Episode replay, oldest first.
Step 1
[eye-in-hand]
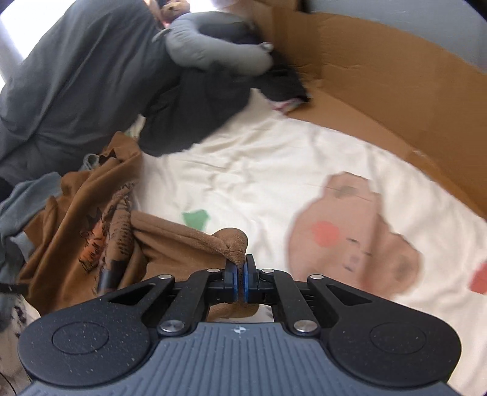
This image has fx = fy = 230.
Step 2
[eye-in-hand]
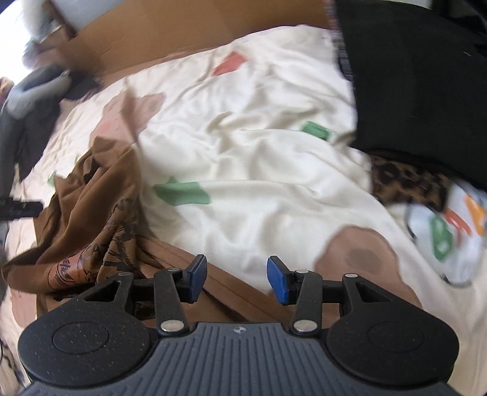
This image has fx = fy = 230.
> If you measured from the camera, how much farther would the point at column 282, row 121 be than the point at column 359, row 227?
0.078m
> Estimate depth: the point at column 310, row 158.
0.224m
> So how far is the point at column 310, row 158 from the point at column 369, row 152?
0.067m
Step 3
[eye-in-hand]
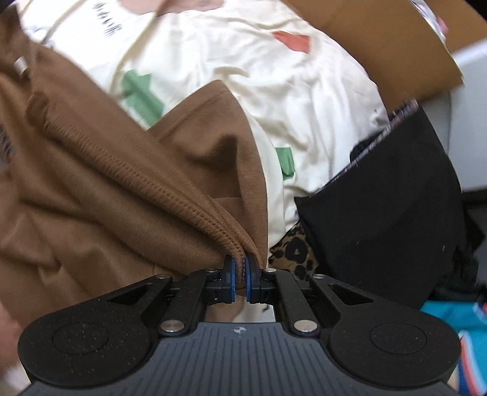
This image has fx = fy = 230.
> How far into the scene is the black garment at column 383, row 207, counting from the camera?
0.204m
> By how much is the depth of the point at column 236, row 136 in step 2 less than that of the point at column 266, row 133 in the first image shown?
0.122m
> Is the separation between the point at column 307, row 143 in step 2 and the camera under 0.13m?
no
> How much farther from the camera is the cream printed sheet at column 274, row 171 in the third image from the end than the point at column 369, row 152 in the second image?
0.145m
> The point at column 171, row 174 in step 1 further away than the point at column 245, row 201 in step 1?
yes
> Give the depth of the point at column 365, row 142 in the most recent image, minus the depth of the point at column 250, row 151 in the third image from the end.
-0.161m
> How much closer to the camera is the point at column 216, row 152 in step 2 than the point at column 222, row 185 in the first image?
0.106m
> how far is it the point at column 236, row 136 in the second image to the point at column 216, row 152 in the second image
0.034m
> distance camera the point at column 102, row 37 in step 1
0.350m
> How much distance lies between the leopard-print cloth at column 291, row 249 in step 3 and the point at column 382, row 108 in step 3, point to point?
0.305m
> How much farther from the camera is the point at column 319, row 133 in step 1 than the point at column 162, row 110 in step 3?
0.165m
